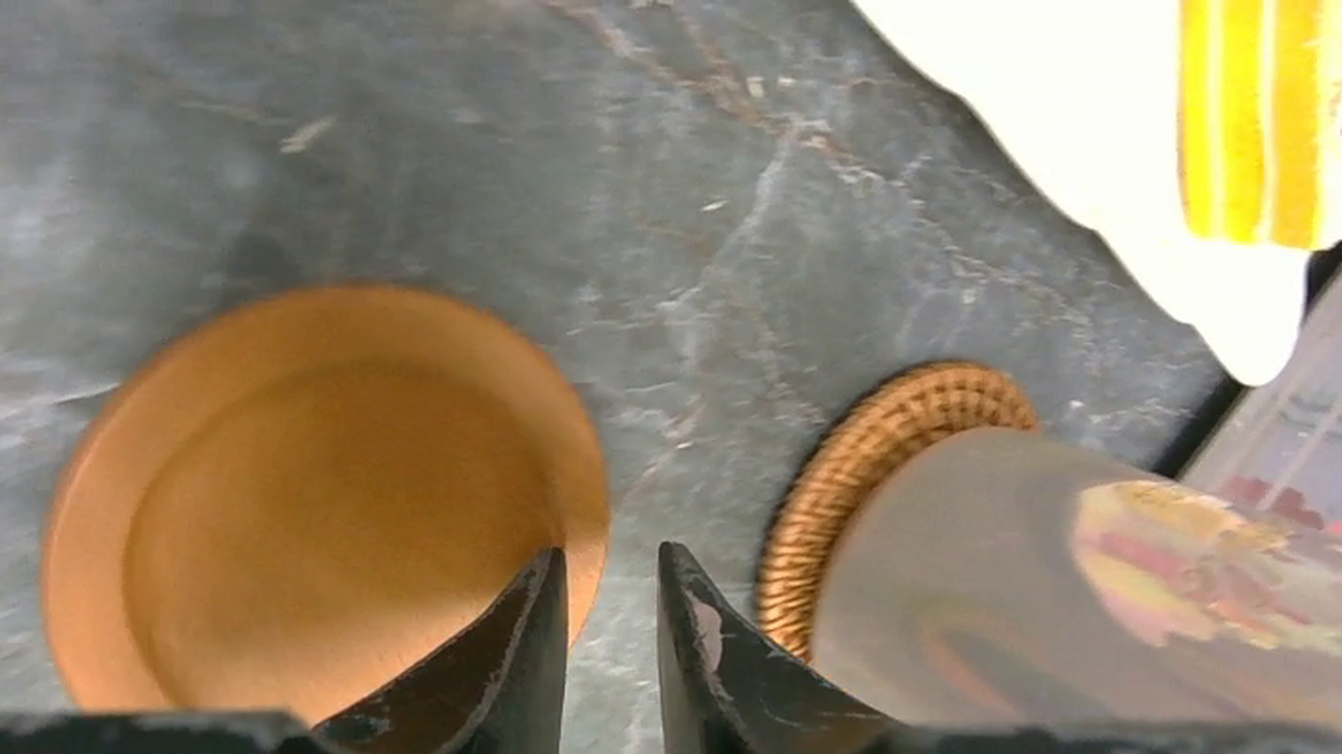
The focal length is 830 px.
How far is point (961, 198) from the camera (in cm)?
18.3
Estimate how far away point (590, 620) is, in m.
0.17
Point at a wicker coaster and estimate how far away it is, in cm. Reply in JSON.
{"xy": [952, 397], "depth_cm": 19.4}
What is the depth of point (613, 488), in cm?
16.2
